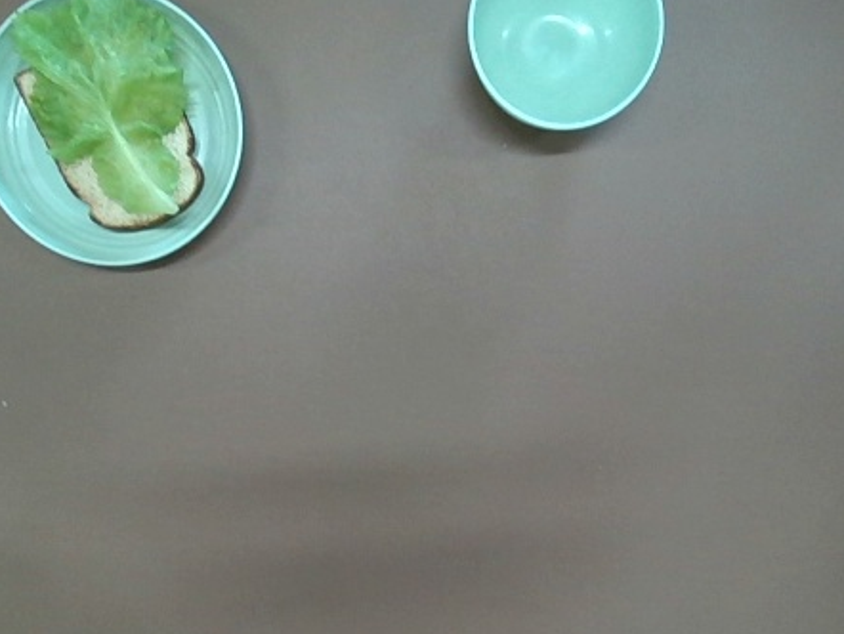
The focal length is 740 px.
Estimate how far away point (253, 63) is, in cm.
55.3
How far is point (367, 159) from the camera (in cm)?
56.5
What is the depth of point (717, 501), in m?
0.610
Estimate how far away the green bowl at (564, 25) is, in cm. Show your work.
Real size ≈ 13.6 cm
Edge pixels: (468, 42), (661, 42)
Size in the image = 661 − 468 = 193 px
Distance = focal length × real size / size in the image = 740 × 13.6 / 193 = 52.1 cm
